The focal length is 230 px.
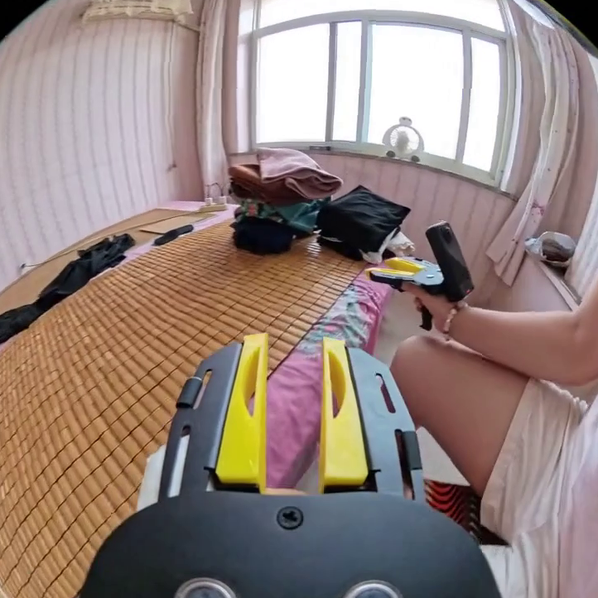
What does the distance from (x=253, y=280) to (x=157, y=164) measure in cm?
223.6

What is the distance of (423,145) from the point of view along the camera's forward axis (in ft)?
4.92

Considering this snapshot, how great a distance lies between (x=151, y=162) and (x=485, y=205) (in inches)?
118.42

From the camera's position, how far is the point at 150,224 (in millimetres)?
1509

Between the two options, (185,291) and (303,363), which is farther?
(185,291)

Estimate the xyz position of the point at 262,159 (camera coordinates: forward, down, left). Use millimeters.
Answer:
(960, -635, 163)

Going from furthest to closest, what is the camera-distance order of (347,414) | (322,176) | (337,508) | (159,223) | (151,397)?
(159,223), (322,176), (151,397), (347,414), (337,508)

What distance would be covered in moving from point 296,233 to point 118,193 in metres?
1.97

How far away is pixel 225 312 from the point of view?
0.63 metres

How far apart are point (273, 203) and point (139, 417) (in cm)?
83.4

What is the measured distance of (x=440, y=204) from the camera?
5.243 feet

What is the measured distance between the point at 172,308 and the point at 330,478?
714 mm

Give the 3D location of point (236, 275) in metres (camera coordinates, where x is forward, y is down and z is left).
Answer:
(0.812, -0.087, 0.221)

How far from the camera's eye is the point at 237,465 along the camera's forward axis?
56 mm

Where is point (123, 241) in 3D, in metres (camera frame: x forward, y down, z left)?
(1.145, -0.377, 1.027)

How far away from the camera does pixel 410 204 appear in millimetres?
1720

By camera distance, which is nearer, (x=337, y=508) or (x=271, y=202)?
(x=337, y=508)

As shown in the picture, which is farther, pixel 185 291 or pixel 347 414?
pixel 185 291

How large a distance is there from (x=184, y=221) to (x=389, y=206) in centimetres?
129.9

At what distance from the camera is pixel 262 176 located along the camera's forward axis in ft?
2.72

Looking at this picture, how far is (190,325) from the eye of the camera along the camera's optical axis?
0.58m

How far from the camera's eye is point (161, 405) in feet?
1.23

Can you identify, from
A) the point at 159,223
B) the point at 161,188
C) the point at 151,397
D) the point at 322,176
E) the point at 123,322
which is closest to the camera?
the point at 151,397
